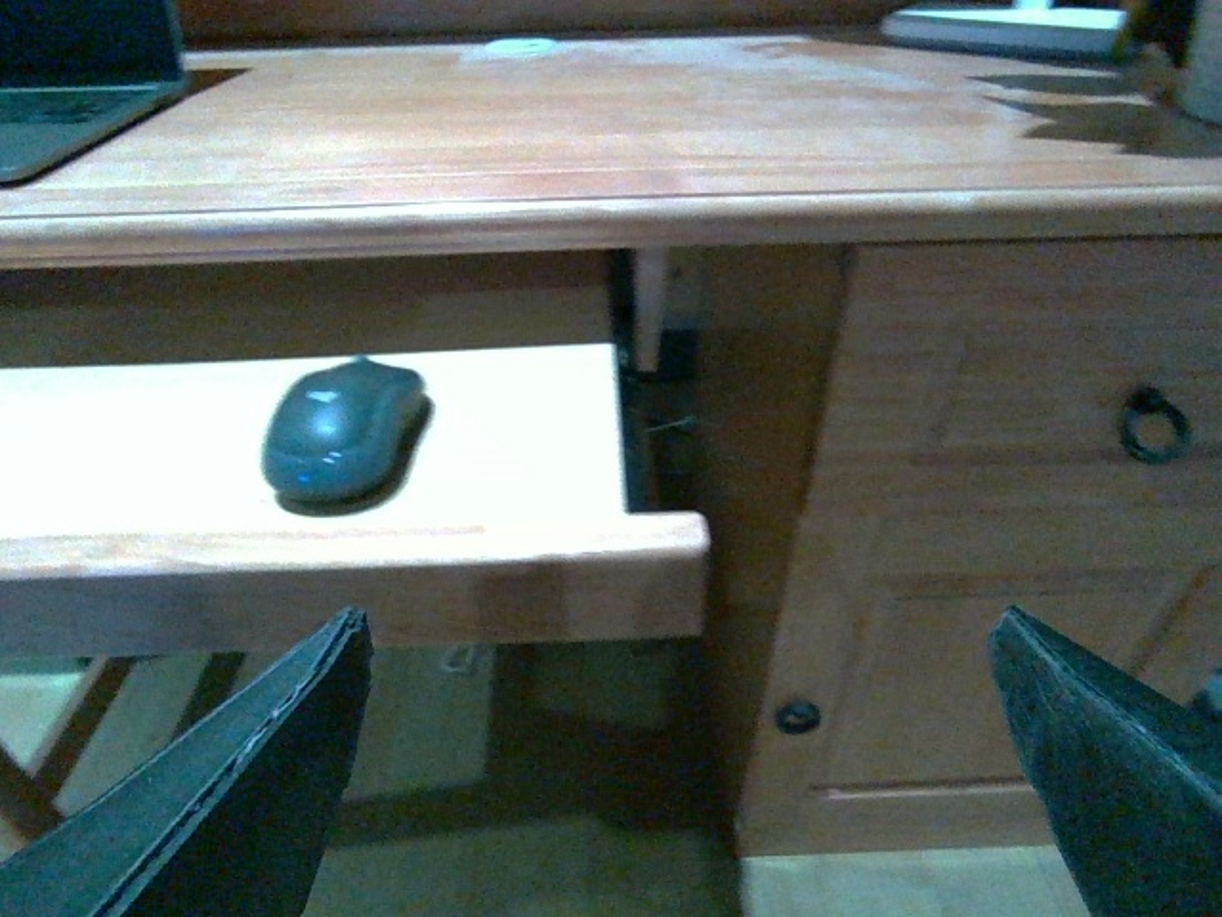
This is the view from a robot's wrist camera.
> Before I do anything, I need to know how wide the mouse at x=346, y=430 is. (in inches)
Roughly 2.1in.
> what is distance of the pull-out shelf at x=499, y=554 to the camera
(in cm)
Roughly 25.5cm.
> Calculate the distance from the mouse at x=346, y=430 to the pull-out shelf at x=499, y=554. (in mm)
Roughly 90mm.
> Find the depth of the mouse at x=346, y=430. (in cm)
Roughly 29.7cm.
